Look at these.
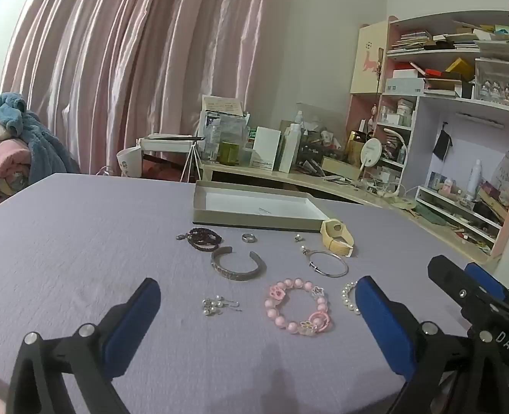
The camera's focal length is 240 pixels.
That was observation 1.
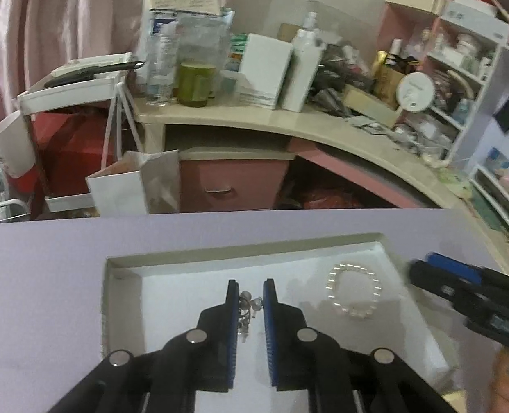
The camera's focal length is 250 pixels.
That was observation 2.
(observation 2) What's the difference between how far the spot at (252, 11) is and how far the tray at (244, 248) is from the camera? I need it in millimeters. Measured from the camera, the spot at (252, 11) sits behind the tray at (244, 248) by 465 mm.
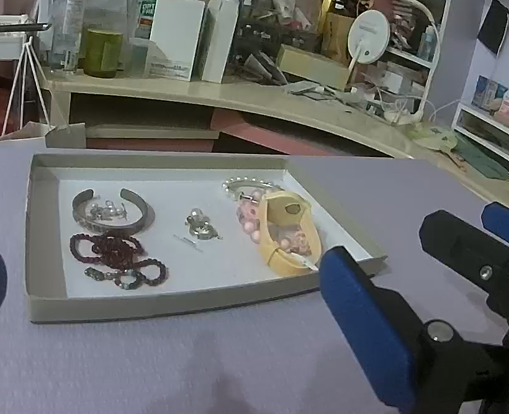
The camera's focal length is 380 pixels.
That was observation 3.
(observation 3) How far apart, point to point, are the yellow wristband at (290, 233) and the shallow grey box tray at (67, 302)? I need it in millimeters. The actual distance between the yellow wristband at (290, 233) and the shallow grey box tray at (67, 302) is close to 213 mm.
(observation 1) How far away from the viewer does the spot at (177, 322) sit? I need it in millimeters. The range from the camera to the spot at (177, 322) is 194 mm.
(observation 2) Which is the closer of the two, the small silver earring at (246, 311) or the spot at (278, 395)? Of the spot at (278, 395) and the small silver earring at (246, 311), the one nearer the lens is the small silver earring at (246, 311).
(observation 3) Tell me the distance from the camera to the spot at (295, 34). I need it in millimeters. The distance from the camera to the spot at (295, 34) is 1134 mm.
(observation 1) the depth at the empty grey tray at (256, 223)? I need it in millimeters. The picture puts the empty grey tray at (256, 223) at a depth of 417 mm.
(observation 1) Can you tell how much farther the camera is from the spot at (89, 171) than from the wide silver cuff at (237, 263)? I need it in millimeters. How much farther the spot at (89, 171) is than the wide silver cuff at (237, 263) from the camera: 728 mm.
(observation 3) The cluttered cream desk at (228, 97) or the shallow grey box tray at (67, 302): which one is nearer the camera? From the camera's viewpoint, the closer of the cluttered cream desk at (228, 97) and the shallow grey box tray at (67, 302) is the shallow grey box tray.
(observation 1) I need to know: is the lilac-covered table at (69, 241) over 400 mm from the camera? no
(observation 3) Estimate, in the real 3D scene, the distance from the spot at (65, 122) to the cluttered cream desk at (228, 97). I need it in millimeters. The estimated distance from the cluttered cream desk at (228, 97) to the spot at (65, 122) is 354 mm.
